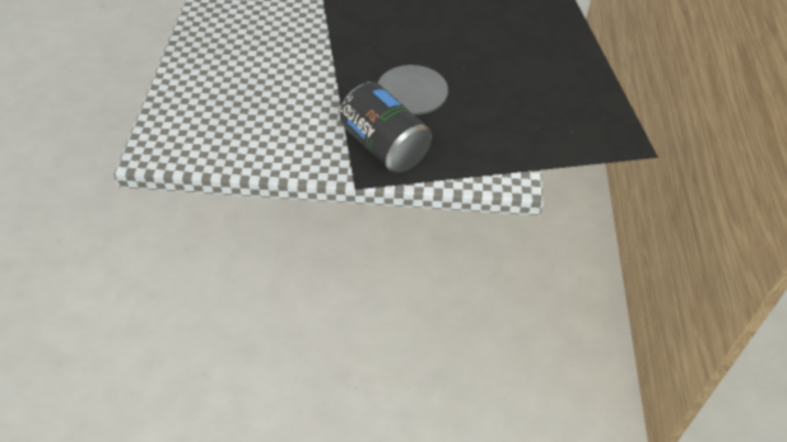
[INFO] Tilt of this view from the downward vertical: 39°
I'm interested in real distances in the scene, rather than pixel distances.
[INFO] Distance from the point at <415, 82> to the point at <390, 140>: 19 centimeters
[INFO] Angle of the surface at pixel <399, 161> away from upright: 0°
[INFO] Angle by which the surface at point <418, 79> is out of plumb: 90°
